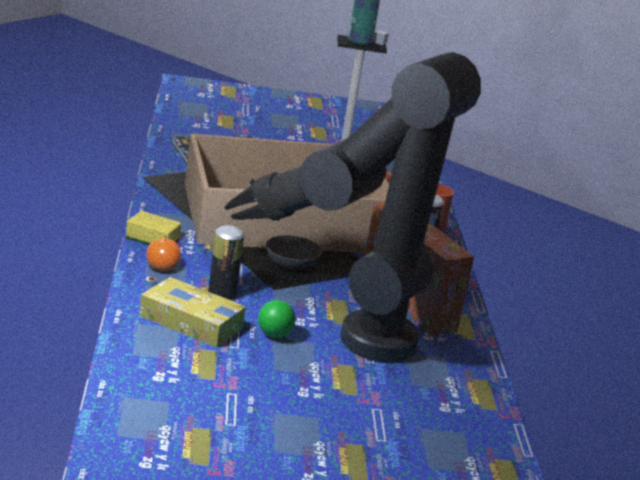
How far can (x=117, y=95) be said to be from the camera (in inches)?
231.34

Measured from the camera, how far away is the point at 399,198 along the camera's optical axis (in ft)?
6.839

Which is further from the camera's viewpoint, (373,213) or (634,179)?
(634,179)

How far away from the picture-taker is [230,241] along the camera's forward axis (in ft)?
7.361

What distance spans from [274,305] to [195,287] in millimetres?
158

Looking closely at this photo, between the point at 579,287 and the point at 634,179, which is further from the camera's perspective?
the point at 634,179

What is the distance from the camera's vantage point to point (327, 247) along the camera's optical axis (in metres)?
2.557

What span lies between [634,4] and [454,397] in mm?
3356

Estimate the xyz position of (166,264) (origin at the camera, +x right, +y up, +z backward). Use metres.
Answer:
(-0.289, -0.046, -2.341)

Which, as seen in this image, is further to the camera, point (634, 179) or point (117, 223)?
point (634, 179)

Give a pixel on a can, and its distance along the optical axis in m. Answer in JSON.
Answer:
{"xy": [226, 262], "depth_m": 2.261}

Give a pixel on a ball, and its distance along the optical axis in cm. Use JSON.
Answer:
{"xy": [277, 319], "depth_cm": 216.7}

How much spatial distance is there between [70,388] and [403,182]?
181.2 centimetres

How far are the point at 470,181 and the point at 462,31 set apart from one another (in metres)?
0.668

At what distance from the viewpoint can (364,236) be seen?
2561 millimetres

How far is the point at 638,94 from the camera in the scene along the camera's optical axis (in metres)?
5.150

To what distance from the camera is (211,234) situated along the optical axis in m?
2.495

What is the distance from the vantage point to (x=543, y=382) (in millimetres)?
4020

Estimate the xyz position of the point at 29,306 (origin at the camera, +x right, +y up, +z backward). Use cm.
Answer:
(-92.6, -21.2, -396.8)
